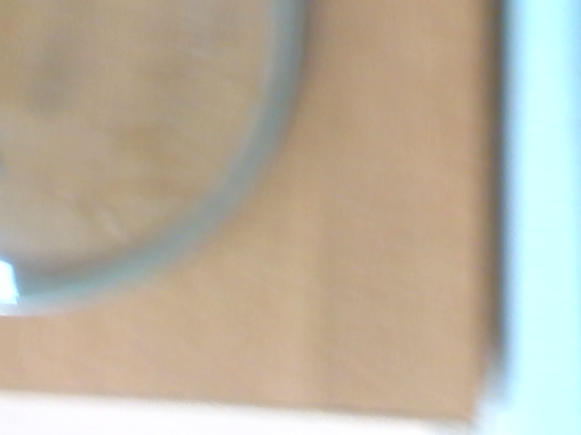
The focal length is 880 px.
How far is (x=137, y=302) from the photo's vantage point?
0.889ft

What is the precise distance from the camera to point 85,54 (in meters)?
0.27

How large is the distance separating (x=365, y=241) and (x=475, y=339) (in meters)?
0.04

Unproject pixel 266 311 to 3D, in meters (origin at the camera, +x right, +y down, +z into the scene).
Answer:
(-0.007, 0.029, 0.271)

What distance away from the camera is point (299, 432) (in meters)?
0.28

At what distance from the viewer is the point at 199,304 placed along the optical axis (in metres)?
0.27

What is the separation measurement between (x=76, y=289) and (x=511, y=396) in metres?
0.14

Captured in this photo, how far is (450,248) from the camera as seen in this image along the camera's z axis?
0.894 ft

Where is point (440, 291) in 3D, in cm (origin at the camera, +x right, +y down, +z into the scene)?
(4.5, 2.3, 27.1)

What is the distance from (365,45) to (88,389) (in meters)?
0.14

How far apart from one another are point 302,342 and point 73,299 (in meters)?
0.07

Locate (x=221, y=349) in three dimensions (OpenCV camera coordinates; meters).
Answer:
(-0.021, 0.041, 0.270)

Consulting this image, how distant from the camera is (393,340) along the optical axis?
0.886 ft

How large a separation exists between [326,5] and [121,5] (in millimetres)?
63

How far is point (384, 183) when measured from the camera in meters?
0.27

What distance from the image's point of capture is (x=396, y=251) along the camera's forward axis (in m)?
0.27

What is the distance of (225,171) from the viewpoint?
0.27 metres

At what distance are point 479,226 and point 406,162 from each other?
0.03 meters
